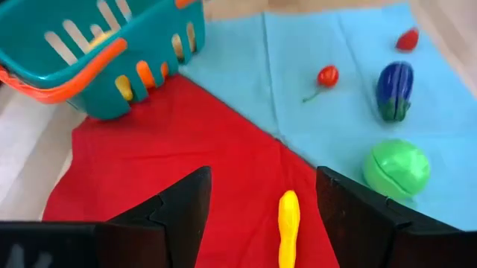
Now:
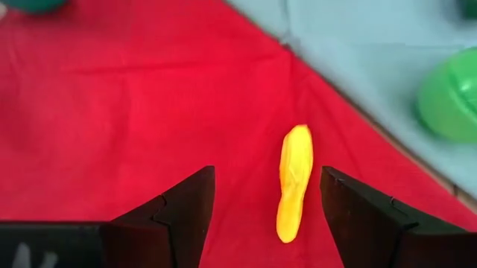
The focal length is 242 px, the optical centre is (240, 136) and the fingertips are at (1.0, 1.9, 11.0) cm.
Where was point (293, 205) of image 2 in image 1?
[290, 245]
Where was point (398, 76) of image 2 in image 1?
[349, 156]
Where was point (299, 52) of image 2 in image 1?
[285, 143]
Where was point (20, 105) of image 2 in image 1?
[92, 181]
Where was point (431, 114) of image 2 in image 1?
[370, 180]
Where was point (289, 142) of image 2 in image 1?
[283, 201]
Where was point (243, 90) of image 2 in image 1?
[250, 169]
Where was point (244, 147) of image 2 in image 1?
[253, 208]
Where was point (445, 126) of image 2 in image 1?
[378, 187]
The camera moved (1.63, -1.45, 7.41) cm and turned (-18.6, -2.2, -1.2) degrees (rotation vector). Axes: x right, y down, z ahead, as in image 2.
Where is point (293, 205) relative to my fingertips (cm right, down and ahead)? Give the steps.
Same point in image 1: (290, 245)
Lens distortion: small
Corrected for the turn = (290, 245) rotated by (18.6, 2.2, 1.2) degrees = (294, 161)
Disparity in y = 161 - 205 = -44 px
Pixels from centre = 161 - 136 = 25 px
Depth = (focal length * move down - pixels from centre * move ahead) / disparity = (242 * (-1.45) - 25 * 7.41) / (-44) = (-350.9 - 185.25) / (-44) = -536.15 / (-44) = 12.2 cm
Right of the camera = (x - centre x) * depth / focal length = (293 - 240) * 12.2 / 242 = 2.7 cm
Down from the camera = (y - centre y) * depth / focal length = (205 - 136) * 12.2 / 242 = 3.5 cm
From the fingertips = (right, down, depth) - fingertips = (2.7, 3.5, 12.2) - (1.0, 1.9, 11.0) = (1.7, 1.6, 1.2) cm
Between the fingers? no
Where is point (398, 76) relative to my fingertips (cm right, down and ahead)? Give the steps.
Same point in image 1: (349, 156)
Lens distortion: small
Corrected for the turn = (349, 156) rotated by (18.6, 2.2, 1.2) degrees = (364, 78)
Disparity in x = 364 - 398 = -34 px
Pixels from centre = 364 - 240 = 124 px
Depth = (focal length * move right - pixels from centre * move ahead) / disparity = (242 * 1.63 - 124 * 7.41) / (-34) = (394.46 - 918.84) / (-34) = -524.38 / (-34) = 15.4 cm
Right of the camera = (x - centre x) * depth / focal length = (398 - 240) * 15.4 / 242 = 10.1 cm
Down from the camera = (y - centre y) * depth / focal length = (76 - 136) * 15.4 / 242 = -3.8 cm
From the fingertips = (right, down, depth) - fingertips = (10.1, -3.8, 15.4) - (1.0, 1.9, 11.0) = (9.1, -5.7, 4.4) cm
Between the fingers? no
